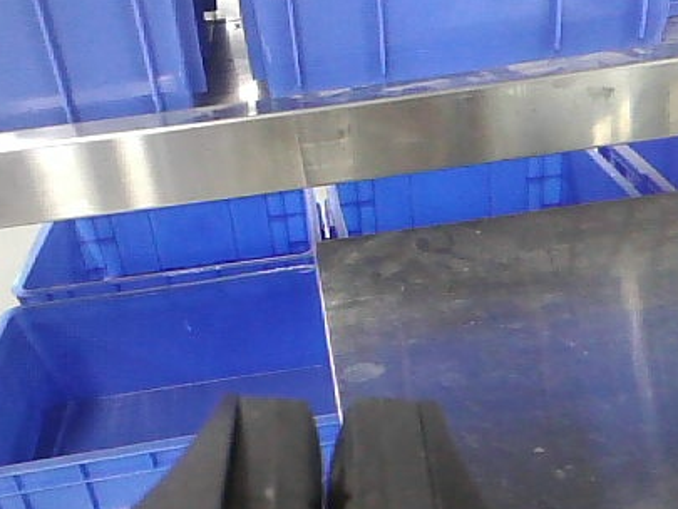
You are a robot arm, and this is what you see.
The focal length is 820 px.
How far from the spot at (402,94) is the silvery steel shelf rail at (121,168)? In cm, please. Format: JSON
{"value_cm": 20.4}
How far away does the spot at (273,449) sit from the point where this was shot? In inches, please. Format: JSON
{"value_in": 4.1}
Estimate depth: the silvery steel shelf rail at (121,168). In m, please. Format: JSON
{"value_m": 0.578}
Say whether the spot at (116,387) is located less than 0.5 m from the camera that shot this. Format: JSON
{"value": false}
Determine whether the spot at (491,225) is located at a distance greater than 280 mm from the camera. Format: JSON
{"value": true}
